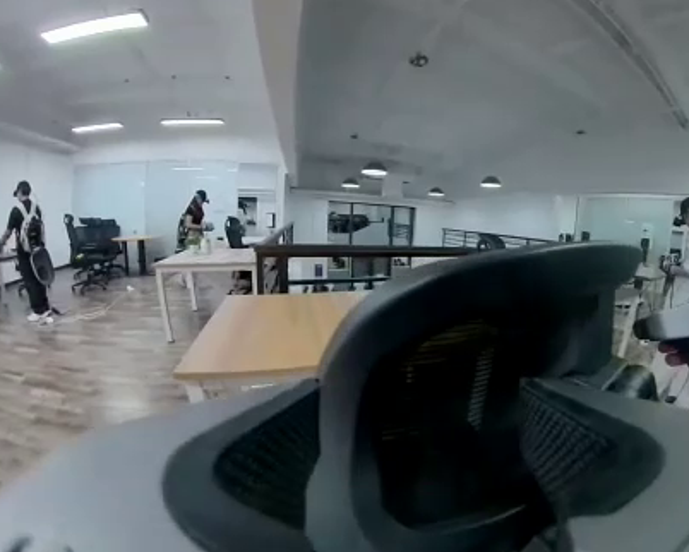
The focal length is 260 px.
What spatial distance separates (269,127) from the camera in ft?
17.406

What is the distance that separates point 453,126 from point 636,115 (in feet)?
11.494

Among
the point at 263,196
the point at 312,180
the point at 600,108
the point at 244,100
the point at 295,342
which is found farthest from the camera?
the point at 312,180

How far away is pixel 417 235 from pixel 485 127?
3336mm

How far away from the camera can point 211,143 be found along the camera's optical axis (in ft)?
17.342

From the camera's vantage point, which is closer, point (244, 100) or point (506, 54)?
point (506, 54)

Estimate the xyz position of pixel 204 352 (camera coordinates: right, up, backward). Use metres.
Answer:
(-0.486, -0.259, -0.883)

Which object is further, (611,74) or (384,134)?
(384,134)

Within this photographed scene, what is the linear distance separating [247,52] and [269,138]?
2.193 metres

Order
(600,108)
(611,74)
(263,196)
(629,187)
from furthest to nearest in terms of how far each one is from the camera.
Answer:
(263,196)
(629,187)
(600,108)
(611,74)

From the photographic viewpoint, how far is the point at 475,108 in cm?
355.1

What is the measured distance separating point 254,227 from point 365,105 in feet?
12.550

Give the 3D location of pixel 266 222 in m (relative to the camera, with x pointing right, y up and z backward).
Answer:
(-1.913, 1.275, -6.367)

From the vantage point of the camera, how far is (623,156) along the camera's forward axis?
276.1cm

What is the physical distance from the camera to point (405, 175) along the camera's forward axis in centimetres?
688.1

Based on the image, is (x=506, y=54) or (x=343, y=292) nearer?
(x=343, y=292)

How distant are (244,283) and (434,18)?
160.55 inches

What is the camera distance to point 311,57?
2.892 meters

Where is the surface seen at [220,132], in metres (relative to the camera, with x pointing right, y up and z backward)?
(-2.852, 2.995, -5.234)

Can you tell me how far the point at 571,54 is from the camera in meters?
1.613

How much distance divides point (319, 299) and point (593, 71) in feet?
13.735

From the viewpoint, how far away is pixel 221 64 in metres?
3.599

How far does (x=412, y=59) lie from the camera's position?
209.0cm
